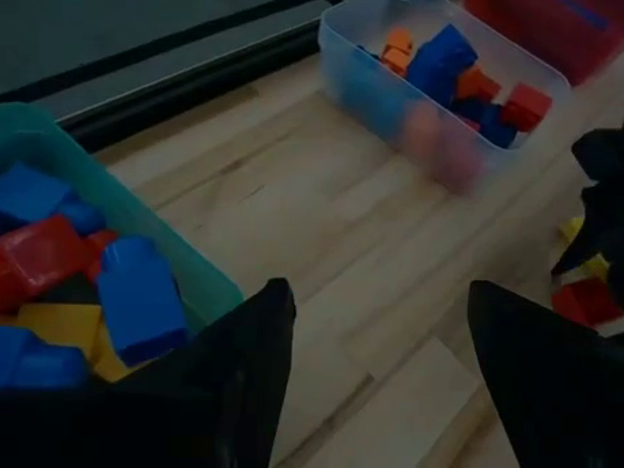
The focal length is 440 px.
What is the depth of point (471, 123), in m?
0.358
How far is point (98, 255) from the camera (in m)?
0.236
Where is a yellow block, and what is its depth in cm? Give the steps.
Location: (64, 323)
Edges: (27, 304), (96, 333)
Apparent size = sqrt((96 - 27)^2 + (333 - 304)^2) = 75 px
Actual size: about 3.7 cm
Distance = focal length * actual size / apparent size = 440 * 3.7 / 75 = 21.7 cm
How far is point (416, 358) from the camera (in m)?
0.280
